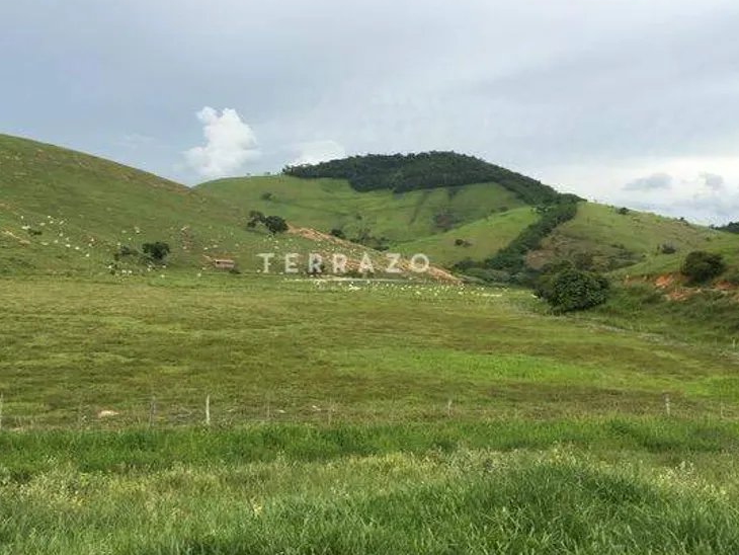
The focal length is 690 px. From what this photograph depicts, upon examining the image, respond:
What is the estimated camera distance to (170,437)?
1538 cm

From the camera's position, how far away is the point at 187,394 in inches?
1023

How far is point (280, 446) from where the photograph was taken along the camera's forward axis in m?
15.6

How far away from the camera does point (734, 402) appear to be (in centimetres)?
2971

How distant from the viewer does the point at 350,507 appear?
6280 millimetres

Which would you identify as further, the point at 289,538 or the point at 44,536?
the point at 44,536

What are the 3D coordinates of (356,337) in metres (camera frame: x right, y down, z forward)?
(-0.87, 4.06, 46.42)

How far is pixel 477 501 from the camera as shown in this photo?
6.51m

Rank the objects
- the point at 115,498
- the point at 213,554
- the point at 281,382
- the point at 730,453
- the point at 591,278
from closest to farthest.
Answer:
the point at 213,554 < the point at 115,498 < the point at 730,453 < the point at 281,382 < the point at 591,278

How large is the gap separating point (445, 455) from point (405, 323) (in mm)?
42120

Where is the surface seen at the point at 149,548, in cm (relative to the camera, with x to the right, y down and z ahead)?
(-156, 192, 484)

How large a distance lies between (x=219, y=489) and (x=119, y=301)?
52.2m

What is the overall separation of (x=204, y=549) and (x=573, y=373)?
33450mm

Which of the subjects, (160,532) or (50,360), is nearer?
(160,532)

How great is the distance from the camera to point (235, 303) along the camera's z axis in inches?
2587

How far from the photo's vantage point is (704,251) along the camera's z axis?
70.5 m

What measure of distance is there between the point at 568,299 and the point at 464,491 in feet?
224

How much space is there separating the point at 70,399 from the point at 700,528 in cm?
2303

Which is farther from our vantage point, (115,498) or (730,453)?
(730,453)

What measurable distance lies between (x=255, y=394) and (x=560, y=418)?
457 inches

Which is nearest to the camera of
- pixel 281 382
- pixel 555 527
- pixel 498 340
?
pixel 555 527

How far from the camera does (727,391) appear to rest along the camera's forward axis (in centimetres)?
3260

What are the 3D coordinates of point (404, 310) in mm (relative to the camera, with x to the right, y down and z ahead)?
(3483, 3320, 69470)
